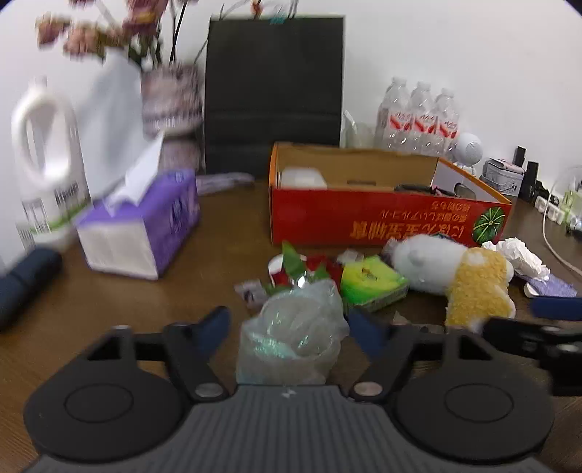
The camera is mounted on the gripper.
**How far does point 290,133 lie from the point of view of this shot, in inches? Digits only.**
17.9

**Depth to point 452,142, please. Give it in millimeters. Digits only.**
502

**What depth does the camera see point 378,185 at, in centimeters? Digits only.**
47.5

